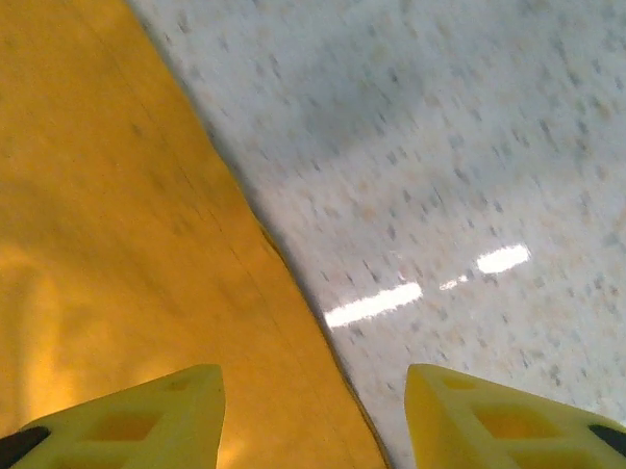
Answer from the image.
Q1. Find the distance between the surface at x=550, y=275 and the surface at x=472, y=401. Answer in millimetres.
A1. about 80 millimetres

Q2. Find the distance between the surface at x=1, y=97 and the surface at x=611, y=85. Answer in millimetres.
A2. about 187 millimetres

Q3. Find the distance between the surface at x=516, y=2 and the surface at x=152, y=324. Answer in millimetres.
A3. about 160 millimetres

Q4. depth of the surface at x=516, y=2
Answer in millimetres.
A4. about 107 millimetres

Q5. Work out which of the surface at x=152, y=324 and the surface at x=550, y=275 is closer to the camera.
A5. the surface at x=550, y=275

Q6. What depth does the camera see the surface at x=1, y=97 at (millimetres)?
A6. about 133 millimetres

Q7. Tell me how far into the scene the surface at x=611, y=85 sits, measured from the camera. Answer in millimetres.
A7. about 111 millimetres

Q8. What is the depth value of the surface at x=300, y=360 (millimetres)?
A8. about 156 millimetres

